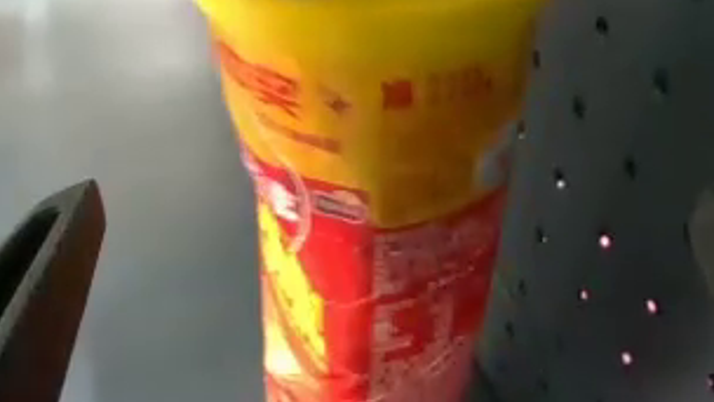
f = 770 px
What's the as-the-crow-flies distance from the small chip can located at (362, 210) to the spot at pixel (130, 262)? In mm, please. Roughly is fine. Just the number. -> 243
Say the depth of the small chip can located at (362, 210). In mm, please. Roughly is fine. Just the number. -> 146
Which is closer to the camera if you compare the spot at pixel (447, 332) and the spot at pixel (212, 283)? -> spot at pixel (447, 332)
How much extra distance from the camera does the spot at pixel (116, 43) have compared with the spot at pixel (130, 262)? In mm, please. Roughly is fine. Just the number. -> 123
